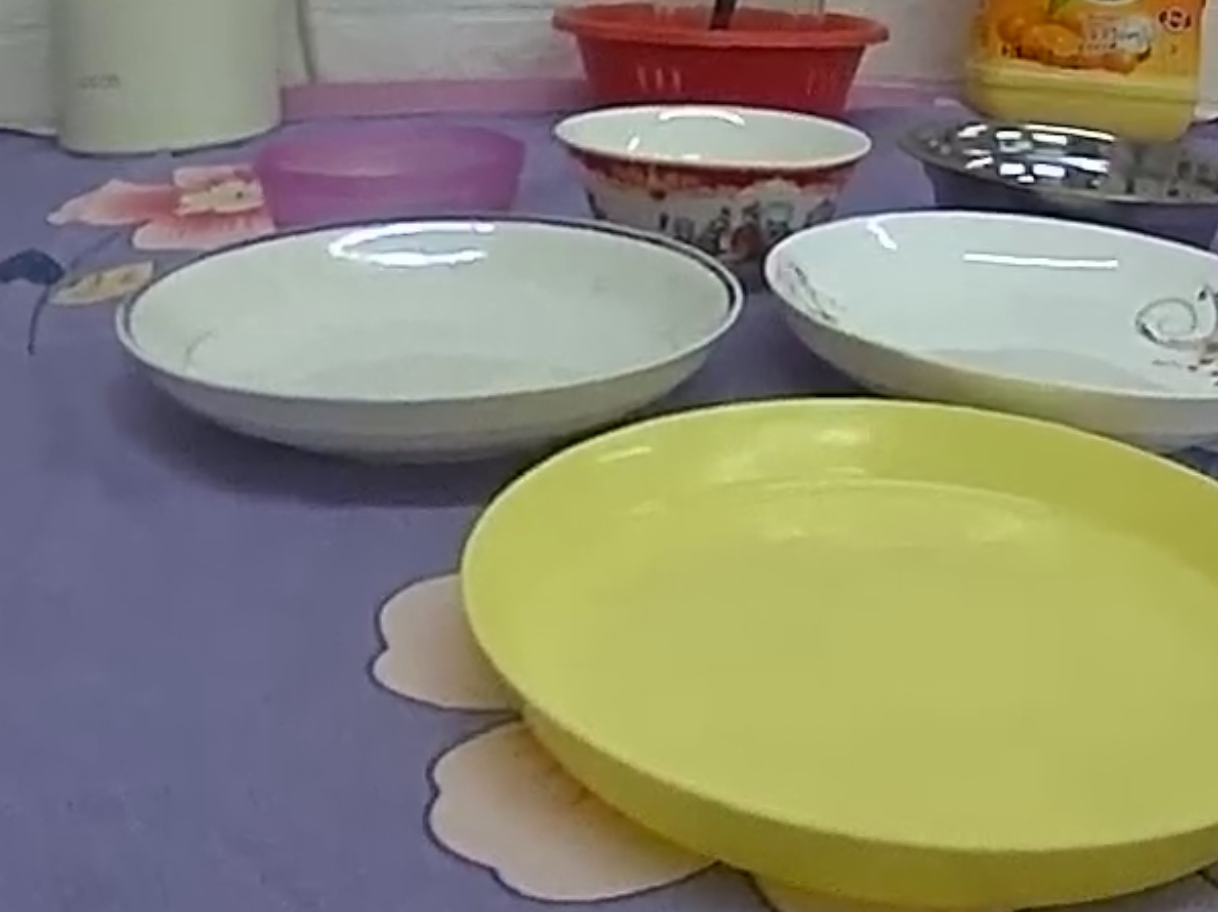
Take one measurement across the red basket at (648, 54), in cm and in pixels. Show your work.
True span: about 14.5 cm
Opposite edges: (581, 51), (858, 64)
Span in pixels = sqrt((858 - 581)^2 + (64 - 51)^2) = 277 px
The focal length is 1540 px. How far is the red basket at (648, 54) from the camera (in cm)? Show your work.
Depth = focal length * true span / span in pixels = 1540 * 14.5 / 277 = 80.6 cm
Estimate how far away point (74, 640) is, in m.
0.30
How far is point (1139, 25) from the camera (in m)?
0.82
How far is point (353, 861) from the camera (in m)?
0.24
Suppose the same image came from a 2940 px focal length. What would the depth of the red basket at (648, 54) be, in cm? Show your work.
Depth = focal length * true span / span in pixels = 2940 * 14.5 / 277 = 153.9 cm
